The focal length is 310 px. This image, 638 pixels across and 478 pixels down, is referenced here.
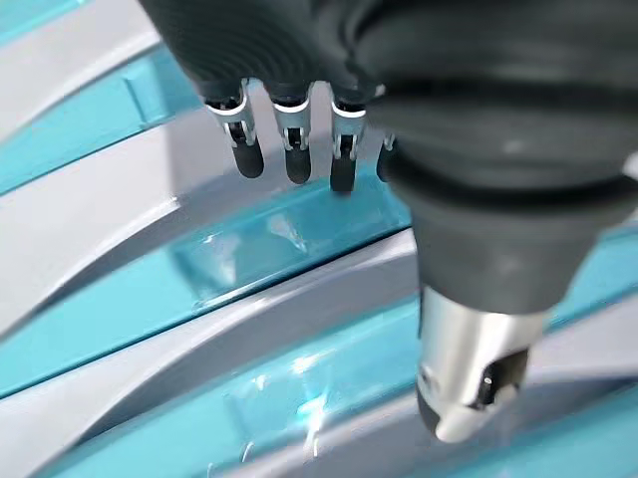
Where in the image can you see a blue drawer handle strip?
(269, 244)

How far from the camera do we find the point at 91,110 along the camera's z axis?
0.170 m

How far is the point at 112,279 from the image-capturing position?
15.0 centimetres

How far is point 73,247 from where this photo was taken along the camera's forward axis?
0.156 metres

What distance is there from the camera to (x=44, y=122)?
0.560 feet

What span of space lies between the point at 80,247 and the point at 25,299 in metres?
0.035

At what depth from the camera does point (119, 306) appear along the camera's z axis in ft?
0.481

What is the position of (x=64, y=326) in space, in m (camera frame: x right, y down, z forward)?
(-0.118, 0.030, 0.147)

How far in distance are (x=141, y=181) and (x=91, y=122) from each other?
0.047 meters

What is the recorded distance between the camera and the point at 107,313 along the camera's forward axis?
0.146 meters

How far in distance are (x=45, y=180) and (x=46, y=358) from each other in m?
0.092

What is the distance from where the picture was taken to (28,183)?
0.165 metres

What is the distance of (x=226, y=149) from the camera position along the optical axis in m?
0.160

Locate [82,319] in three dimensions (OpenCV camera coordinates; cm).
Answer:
(-11.0, 2.6, 14.7)
